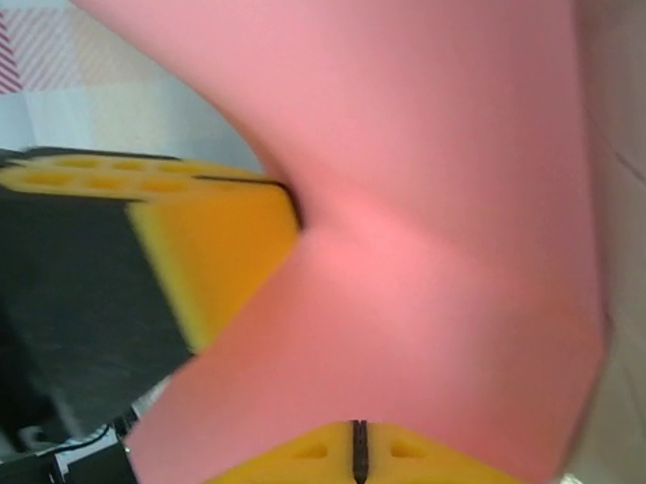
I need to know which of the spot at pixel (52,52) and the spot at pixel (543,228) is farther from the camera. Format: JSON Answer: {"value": "spot at pixel (52,52)"}
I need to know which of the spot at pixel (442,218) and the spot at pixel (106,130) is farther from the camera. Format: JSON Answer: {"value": "spot at pixel (106,130)"}
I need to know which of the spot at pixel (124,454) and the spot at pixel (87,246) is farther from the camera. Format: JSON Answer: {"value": "spot at pixel (124,454)"}
